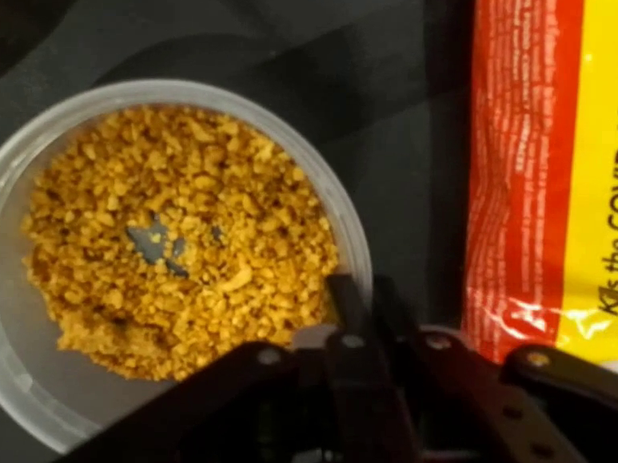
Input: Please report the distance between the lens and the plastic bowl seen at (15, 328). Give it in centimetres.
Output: 17.6 cm.
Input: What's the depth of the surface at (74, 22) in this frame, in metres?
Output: 0.166 m.
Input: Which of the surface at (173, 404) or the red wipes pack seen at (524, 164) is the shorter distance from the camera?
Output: The surface at (173, 404).
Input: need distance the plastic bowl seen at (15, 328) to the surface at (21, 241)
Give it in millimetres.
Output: 28 mm.
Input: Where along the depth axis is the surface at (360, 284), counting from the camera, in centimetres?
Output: 16.3 cm.
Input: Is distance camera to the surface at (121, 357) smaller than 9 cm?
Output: No.
